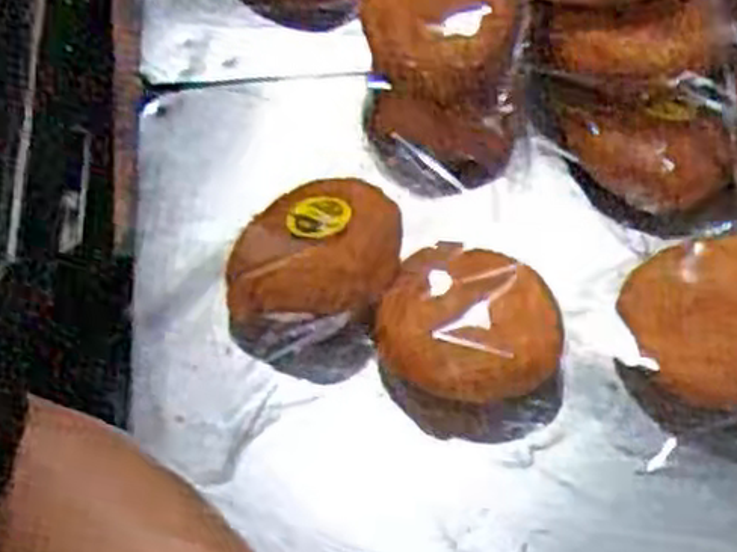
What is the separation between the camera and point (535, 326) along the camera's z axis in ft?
1.868

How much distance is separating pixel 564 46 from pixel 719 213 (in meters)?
0.129

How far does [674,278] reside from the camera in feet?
1.894

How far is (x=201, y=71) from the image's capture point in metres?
0.715

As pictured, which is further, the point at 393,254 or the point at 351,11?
the point at 351,11

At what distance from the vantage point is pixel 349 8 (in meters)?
0.718

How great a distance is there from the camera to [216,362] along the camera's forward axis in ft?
1.965

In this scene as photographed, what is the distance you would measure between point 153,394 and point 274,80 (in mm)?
230

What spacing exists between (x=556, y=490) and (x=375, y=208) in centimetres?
17.6

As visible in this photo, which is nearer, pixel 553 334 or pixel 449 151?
pixel 553 334

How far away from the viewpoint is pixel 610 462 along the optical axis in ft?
1.845

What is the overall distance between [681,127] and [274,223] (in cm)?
23.7

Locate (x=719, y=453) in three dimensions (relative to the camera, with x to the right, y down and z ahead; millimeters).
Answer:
(180, 91, 561)

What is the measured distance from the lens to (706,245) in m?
0.582

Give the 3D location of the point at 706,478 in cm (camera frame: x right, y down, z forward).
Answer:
(17.2, 10.3, 55.6)

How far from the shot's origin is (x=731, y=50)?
594 millimetres

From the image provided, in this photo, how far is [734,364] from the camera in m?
0.563

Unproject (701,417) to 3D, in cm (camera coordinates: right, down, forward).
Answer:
(17.2, 7.3, 56.5)

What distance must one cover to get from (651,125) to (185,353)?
29.6 cm

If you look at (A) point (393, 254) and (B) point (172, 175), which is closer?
(A) point (393, 254)

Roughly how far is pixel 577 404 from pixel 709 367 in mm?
70
